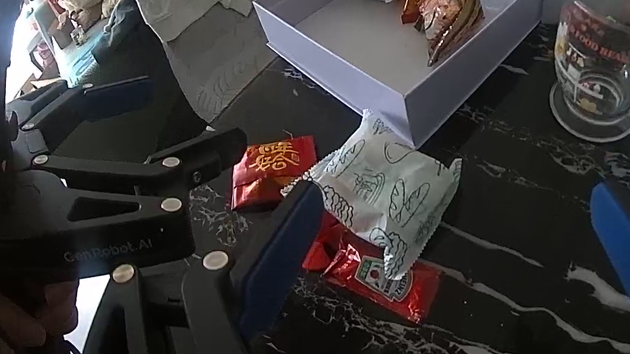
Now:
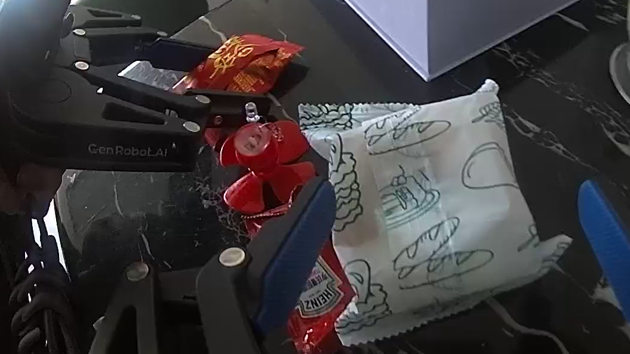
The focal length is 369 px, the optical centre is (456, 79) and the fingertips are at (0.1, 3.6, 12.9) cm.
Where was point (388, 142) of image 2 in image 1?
[406, 214]
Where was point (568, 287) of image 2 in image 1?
[548, 276]
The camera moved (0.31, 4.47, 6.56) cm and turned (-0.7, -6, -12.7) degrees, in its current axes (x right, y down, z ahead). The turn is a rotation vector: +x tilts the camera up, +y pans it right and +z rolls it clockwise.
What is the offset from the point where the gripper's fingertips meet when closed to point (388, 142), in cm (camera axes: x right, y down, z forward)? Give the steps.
In image 1: (406, 214)
Lens distortion: too large to triangulate
Depth ≈ 12.8 cm
Right of the camera = (x − centre x) × depth ÷ focal length = (388 − 456) × 12.8 ÷ 369 = -2.4 cm
Down from the camera = (y − centre y) × depth ÷ focal length = (142 − 79) × 12.8 ÷ 369 = 2.2 cm
Offset = (right, down, depth) − fingertips = (-2.4, 2.2, 12.8) − (0.1, 3.6, 12.9) = (-2.5, -1.4, -0.1) cm
Would closing now pinch that exact spot? maybe
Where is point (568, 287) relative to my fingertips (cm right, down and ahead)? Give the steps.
In image 1: (548, 276)
Lens distortion: too large to triangulate
Depth ≈ 13.2 cm
Right of the camera ≈ 4.7 cm
Down from the camera ≈ 8.7 cm
Offset = (right, down, depth) − fingertips = (4.7, 8.7, 13.2) − (0.1, 3.6, 12.9) = (4.6, 5.1, 0.3) cm
Would closing now pinch that exact spot? no
